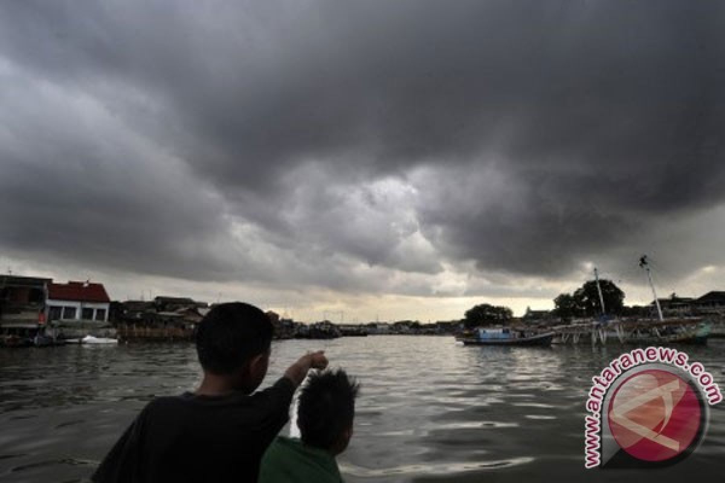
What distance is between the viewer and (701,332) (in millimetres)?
47438

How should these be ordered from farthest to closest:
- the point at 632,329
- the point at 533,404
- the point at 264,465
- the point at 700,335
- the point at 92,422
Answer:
1. the point at 632,329
2. the point at 700,335
3. the point at 533,404
4. the point at 92,422
5. the point at 264,465

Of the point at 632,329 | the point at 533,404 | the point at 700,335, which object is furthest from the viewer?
the point at 632,329

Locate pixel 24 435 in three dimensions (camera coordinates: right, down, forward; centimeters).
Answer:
(-646, 370, 782)

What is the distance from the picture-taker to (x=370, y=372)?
21.0m

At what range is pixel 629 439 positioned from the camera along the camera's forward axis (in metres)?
6.76

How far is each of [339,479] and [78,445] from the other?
294 inches

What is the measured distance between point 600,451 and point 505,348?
5443 centimetres

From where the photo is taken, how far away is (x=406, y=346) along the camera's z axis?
65562 millimetres

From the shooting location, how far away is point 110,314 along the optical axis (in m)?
62.6

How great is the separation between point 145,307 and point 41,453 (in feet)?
249

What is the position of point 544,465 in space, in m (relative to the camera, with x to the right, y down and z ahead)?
(2.61, 3.23, 5.88)

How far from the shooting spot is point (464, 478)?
17.7 feet

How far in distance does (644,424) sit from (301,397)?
25.9ft

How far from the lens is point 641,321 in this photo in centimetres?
5738

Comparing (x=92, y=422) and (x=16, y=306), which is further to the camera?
(x=16, y=306)

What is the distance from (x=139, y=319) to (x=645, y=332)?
8542cm

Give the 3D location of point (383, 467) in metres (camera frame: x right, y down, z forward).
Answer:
(0.31, 3.24, 5.88)

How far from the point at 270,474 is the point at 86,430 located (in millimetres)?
8678

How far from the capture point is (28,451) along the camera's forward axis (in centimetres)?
675

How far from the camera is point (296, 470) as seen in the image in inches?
69.3

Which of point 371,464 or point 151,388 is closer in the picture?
point 371,464
